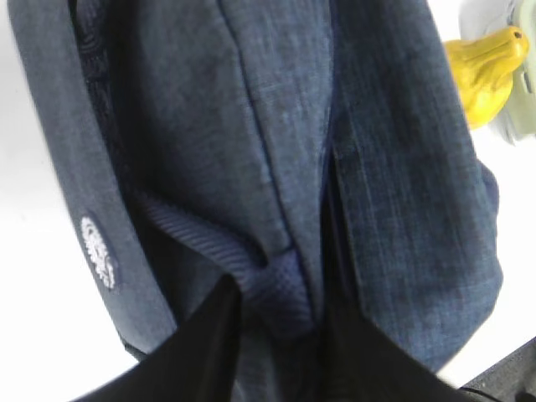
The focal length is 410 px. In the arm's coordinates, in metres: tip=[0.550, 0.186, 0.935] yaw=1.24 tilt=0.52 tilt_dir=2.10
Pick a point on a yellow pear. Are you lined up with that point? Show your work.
Yellow pear: at (484, 63)
Where the gripper would land: (187, 243)
Offset right in the picture: about 0.198 m
Offset up in the picture: about 0.126 m
Picture right, in the arm's axes = (cos(yaw), sin(yaw)) = (cos(1.24), sin(1.24)) = (0.325, 0.946)
Picture up, in the arm's axes = (-sin(yaw), cos(yaw)) = (-0.946, 0.325)
Move = offset right * picture right + offset up * picture up = 0.198 * (0.325, 0.946) + 0.126 * (-0.946, 0.325) = (-0.055, 0.228) m
Target = tip + move = (0.550, 0.186) + (-0.055, 0.228) = (0.495, 0.414) m
Distance to move = sqrt((-0.055)^2 + 0.228^2) = 0.235 m
Lined up (within 0.02 m)? 0.235 >= 0.02, so no
